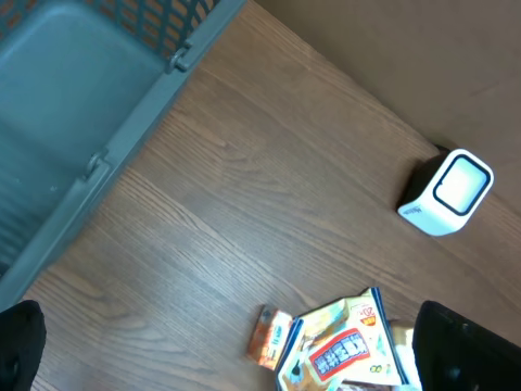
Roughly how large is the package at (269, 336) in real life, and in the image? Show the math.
Real size ~ 7.3 cm
Opposite edges: (259, 364), (279, 311)
Apparent size = sqrt((279 - 259)**2 + (364 - 311)**2) = 57 px
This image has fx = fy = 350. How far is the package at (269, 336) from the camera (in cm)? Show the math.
Depth = focal length * real size / apparent size = 350 * 7.3 / 57 = 44.8 cm
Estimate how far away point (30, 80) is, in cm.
47.8
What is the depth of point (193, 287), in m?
0.504
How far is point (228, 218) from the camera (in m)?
0.535
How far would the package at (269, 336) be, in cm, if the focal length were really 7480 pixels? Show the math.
Depth = focal length * real size / apparent size = 7480 * 7.3 / 57 = 958.0 cm
